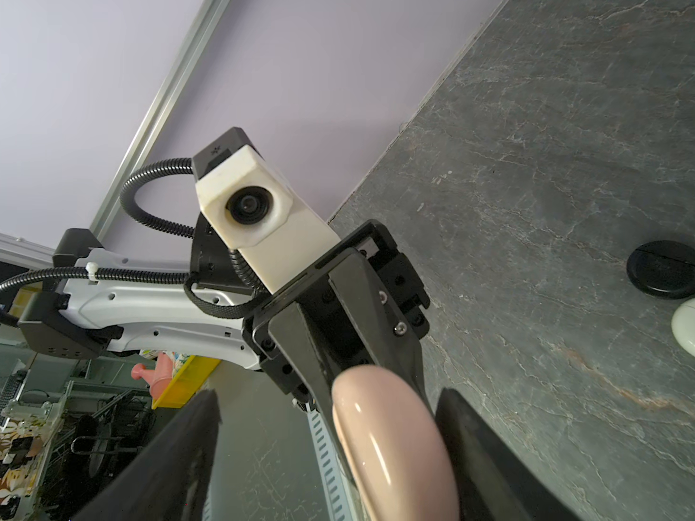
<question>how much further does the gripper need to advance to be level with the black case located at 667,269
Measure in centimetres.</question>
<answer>16.7</answer>
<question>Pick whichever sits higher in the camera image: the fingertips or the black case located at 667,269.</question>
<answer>the black case located at 667,269</answer>
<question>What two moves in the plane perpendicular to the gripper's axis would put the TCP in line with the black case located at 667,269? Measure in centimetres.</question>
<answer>right: 29.9 and down: 6.9</answer>
